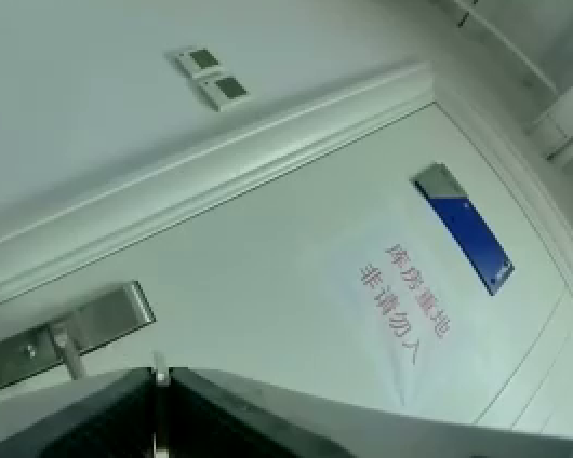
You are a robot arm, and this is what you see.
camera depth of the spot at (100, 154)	52.4 cm.
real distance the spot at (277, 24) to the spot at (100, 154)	62.8 cm.
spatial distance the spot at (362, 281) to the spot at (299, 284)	11.6 cm.
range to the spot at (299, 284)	55.8 cm.
